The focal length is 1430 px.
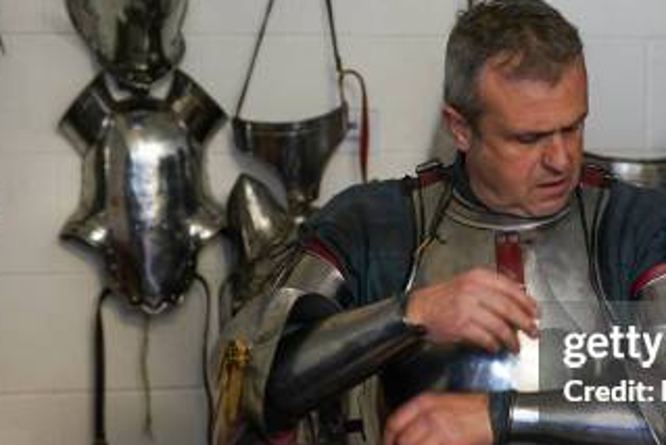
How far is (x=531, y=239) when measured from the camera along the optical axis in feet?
6.42

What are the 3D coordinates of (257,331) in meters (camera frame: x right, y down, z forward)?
(-0.10, 0.14, 1.90)

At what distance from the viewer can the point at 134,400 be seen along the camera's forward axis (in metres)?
3.00

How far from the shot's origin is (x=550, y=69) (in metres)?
1.86

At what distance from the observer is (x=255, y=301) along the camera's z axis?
1958 millimetres

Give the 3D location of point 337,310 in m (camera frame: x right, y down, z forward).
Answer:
(0.01, 0.12, 1.93)

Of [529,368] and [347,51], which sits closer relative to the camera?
[529,368]

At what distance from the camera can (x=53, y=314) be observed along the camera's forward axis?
2978 mm

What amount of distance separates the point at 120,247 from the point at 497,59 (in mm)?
1248

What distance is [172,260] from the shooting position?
2.91m

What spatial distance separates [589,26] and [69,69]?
1.09 m

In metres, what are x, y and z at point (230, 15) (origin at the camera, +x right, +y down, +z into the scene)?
(-0.21, -0.43, 2.97)

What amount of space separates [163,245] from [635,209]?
1.22m

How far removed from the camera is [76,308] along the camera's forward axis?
9.78 ft

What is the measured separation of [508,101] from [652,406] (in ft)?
1.43

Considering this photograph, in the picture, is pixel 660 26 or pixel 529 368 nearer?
pixel 529 368

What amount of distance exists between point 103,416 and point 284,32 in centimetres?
88

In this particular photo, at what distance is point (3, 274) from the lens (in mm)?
2969

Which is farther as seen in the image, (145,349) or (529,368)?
(145,349)

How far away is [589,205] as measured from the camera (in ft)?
6.48

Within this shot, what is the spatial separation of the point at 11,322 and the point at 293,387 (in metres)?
1.28
